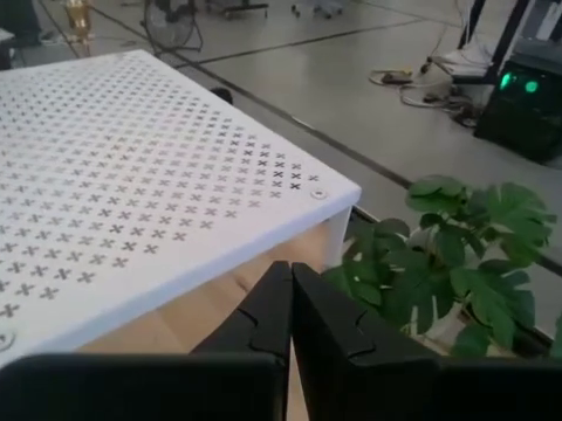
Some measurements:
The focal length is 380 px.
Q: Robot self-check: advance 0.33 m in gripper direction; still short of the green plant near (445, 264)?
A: No.
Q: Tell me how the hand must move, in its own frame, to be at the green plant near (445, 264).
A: Move the gripper 12.1 cm right, 7.0 cm down and 14.0 cm forward.
